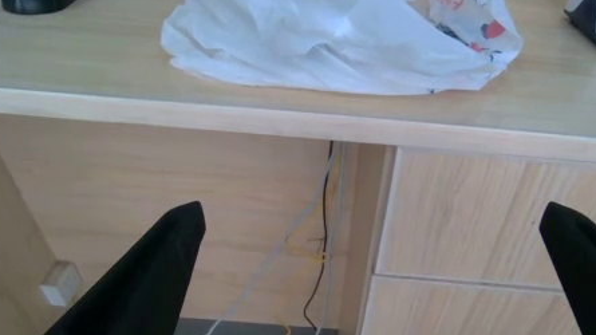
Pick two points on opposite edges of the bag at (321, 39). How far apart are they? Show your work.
Actual span ≈ 27.6 cm
Edges: (162, 39), (521, 39)
Apparent span = 521 − 162 = 359 px
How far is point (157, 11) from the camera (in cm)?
43.5
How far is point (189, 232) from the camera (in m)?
0.123
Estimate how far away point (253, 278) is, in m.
1.157
